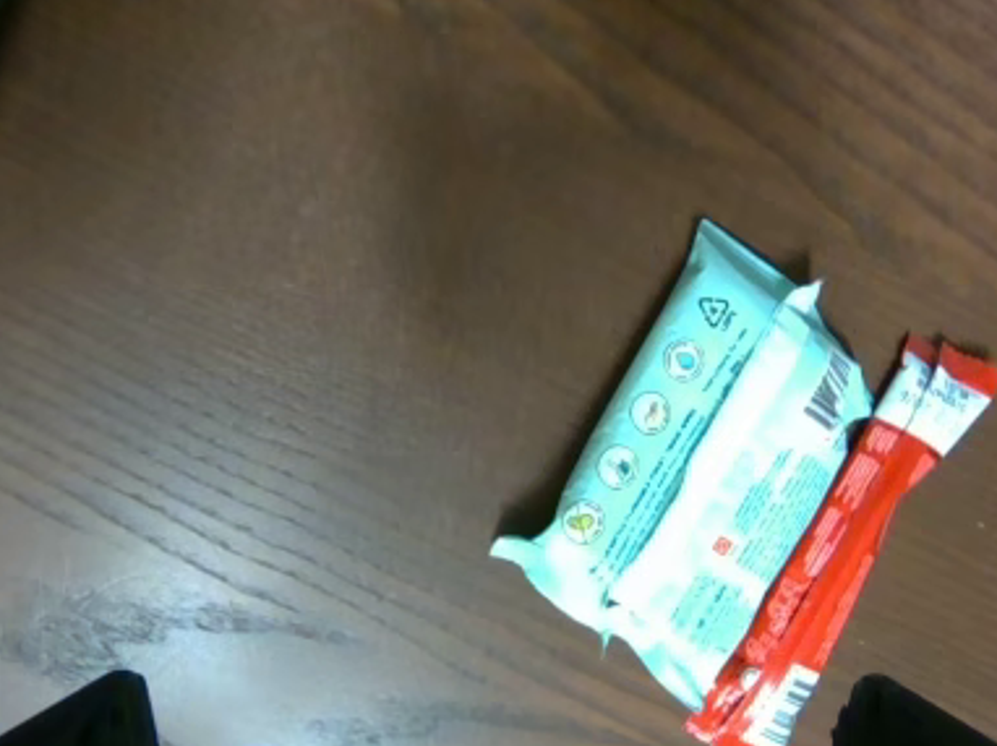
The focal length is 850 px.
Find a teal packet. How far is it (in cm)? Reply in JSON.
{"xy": [719, 444], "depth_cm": 25.3}
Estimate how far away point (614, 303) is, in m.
0.270
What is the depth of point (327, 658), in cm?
27.1
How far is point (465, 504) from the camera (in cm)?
27.1
